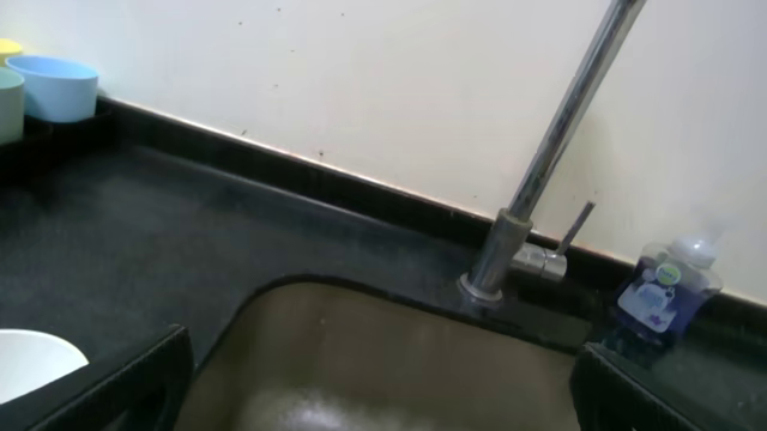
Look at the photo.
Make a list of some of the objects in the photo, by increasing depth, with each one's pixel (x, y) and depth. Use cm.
white bowl: [30, 360], 23.7 cm
metal sink: [308, 356], 33.1 cm
black tray: [43, 146], 39.8 cm
metal faucet: [506, 248], 40.3 cm
blue plastic cup: [55, 90], 41.5 cm
purple soap bottle: [668, 285], 43.5 cm

